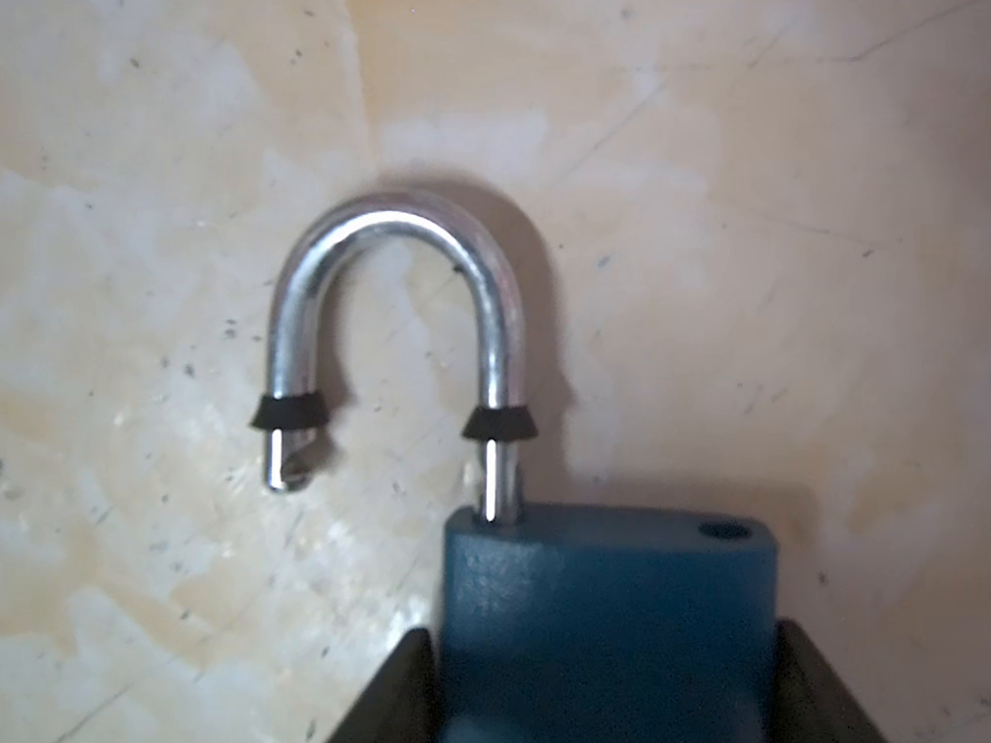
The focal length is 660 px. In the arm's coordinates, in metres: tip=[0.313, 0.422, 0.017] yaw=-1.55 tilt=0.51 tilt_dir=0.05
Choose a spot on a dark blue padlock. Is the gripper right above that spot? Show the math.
Dark blue padlock: pixel (609, 613)
Going straight down, the gripper lands at: (584, 672)
Offset right in the image ≈ 0.003 m
Offset up in the image ≈ 0.013 m
Image right, in the arm's axes = (cos(yaw), sin(yaw)) = (cos(-1.55), sin(-1.55)) = (0.021, -1.000)
Image up, in the arm's axes = (-sin(yaw), cos(yaw)) = (1.000, 0.021)
Move = offset right × image right + offset up × image up = 0.003 × (0.021, -1.000) + 0.013 × (1.000, 0.021) = (0.013, -0.003) m
Goal = tip + move = (0.313, 0.422) + (0.013, -0.003) = (0.326, 0.419) m
Distance to move = √(0.013² + (-0.003)²) = 0.013 m
Lined up (within 0.02 m)? 0.013 < 0.02, so yes
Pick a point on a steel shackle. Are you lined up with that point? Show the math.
Steel shackle: pixel (393, 213)
Going straight down, the gripper lands at: (584, 672)
Offset right in the image ≈ -0.026 m
Offset up in the image ≈ 0.061 m
Image right, in the arm's axes = (cos(yaw), sin(yaw)) = (cos(-1.55), sin(-1.55)) = (0.021, -1.000)
Image up, in the arm's axes = (-sin(yaw), cos(yaw)) = (1.000, 0.021)
Move = offset right × image right + offset up × image up = -0.026 × (0.021, -1.000) + 0.061 × (1.000, 0.021) = (0.060, 0.027) m
Goal = tip + move = (0.313, 0.422) + (0.060, 0.027) = (0.373, 0.449) m
Distance to move = √(0.060² + 0.027²) = 0.066 m
Lined up (within 0.02 m)? 0.066 ≥ 0.02, so no
